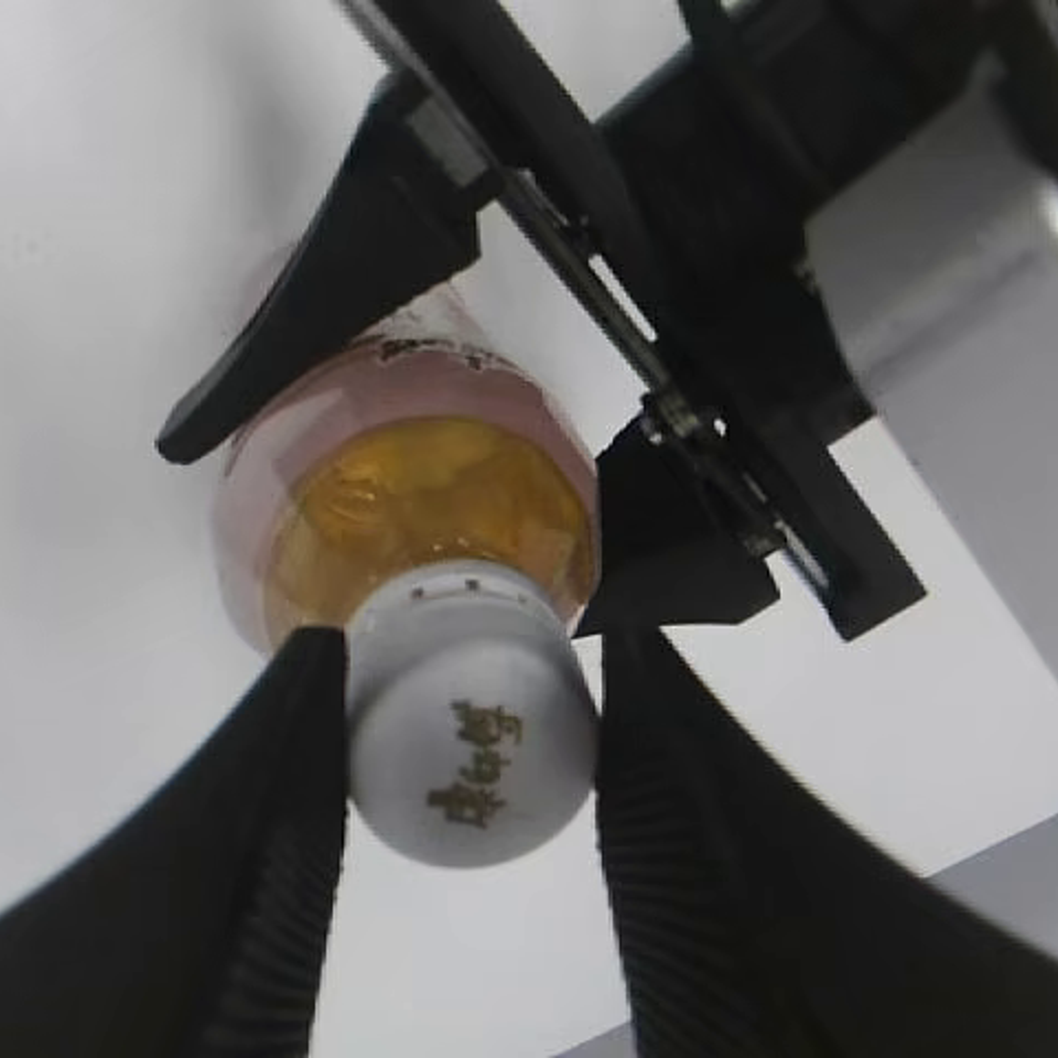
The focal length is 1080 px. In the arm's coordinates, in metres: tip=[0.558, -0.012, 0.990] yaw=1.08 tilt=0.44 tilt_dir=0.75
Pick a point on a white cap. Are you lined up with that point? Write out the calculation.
White cap: at (470, 699)
Spot straight below the gripper: (477, 716)
Offset right in the image ≈ -0.005 m
Offset up in the image ≈ 0.011 m
Image right, in the arm's axes = (cos(yaw), sin(yaw)) = (cos(1.08), sin(1.08)) = (0.471, 0.882)
Image up, in the arm's axes = (-sin(yaw), cos(yaw)) = (-0.882, 0.471)
Move = offset right × image right + offset up × image up = -0.005 × (0.471, 0.882) + 0.011 × (-0.882, 0.471) = (-0.012, 0.001) m
Goal = tip + move = (0.558, -0.012) + (-0.012, 0.001) = (0.546, -0.011) m
Distance to move = √((-0.012)² + 0.001²) = 0.012 m
Lined up (within 0.02 m)? 0.012 < 0.02, so yes
